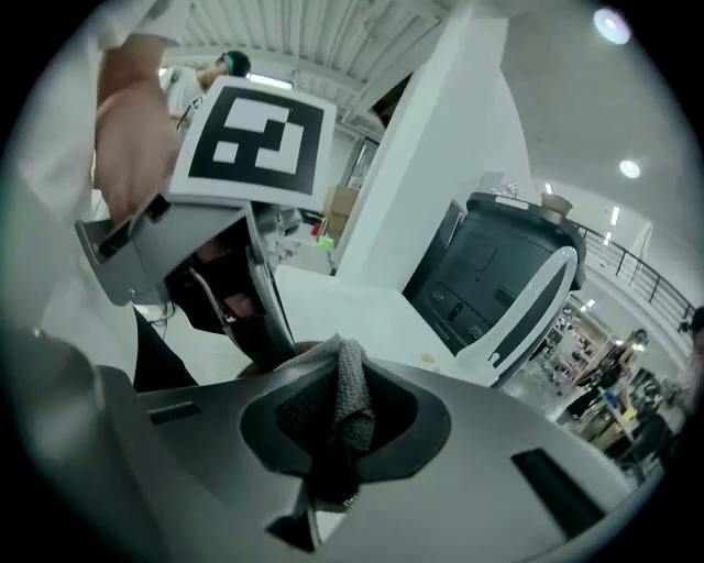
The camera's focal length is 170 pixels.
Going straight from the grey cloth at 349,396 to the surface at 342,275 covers 67 centimetres.
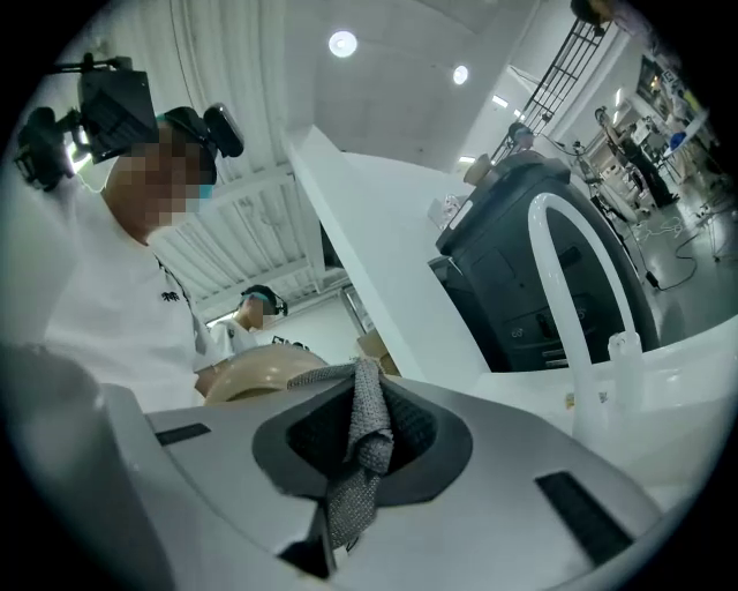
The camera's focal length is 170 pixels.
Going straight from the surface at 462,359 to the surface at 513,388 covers 19 centimetres.
